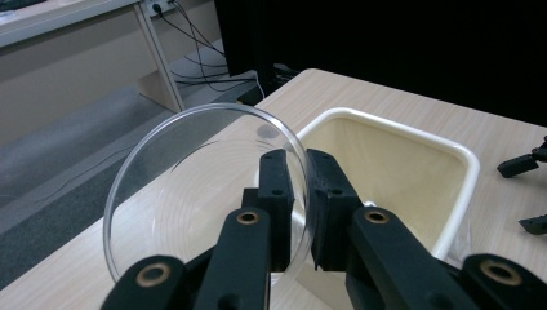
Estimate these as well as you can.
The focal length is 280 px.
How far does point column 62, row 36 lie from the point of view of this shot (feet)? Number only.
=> 4.0
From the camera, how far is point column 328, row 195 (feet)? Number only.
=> 0.3
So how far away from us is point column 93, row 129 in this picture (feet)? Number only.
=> 6.1
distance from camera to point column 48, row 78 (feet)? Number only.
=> 4.1
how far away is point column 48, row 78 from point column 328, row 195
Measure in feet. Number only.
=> 5.2
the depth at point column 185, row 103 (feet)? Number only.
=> 6.3
